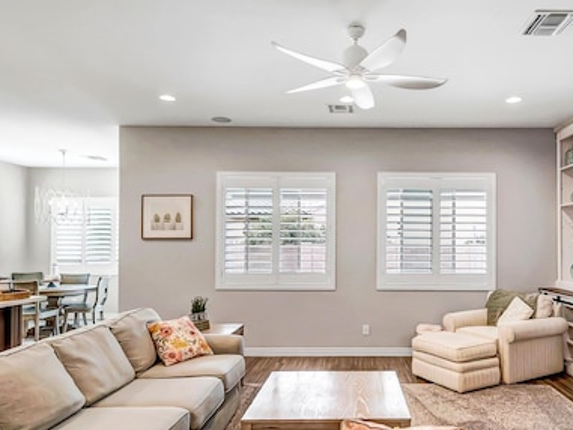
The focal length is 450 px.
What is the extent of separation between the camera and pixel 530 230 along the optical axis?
17.3 feet

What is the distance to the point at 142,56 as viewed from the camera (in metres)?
3.90

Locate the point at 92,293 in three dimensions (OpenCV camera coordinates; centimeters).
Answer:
(-326, 139, 838)

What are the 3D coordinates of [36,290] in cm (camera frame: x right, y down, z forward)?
(-288, 92, 586)

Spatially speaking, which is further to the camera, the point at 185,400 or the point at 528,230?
the point at 528,230

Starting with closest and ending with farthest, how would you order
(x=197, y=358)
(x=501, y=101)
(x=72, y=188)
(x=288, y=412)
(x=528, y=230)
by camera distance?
1. (x=288, y=412)
2. (x=197, y=358)
3. (x=501, y=101)
4. (x=528, y=230)
5. (x=72, y=188)

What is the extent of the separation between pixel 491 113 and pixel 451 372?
9.38 feet

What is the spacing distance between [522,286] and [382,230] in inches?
75.0

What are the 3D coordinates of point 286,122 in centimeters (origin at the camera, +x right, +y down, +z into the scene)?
(4, -111, 564)

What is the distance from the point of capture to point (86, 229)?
8.96 m

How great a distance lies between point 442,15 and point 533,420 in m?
3.11

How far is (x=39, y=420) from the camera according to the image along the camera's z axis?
2.30m

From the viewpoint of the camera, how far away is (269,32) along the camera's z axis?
3326mm

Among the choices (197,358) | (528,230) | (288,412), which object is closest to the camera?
(288,412)

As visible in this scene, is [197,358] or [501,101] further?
[501,101]

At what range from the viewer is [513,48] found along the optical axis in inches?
130

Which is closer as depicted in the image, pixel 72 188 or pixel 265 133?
pixel 265 133

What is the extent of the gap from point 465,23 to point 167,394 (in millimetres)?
3066

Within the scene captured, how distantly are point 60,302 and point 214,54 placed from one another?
4.61m

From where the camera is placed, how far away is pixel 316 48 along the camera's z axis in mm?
3540

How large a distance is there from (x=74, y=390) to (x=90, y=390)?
0.65 feet

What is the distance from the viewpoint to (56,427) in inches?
95.5

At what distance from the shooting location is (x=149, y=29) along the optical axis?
135 inches
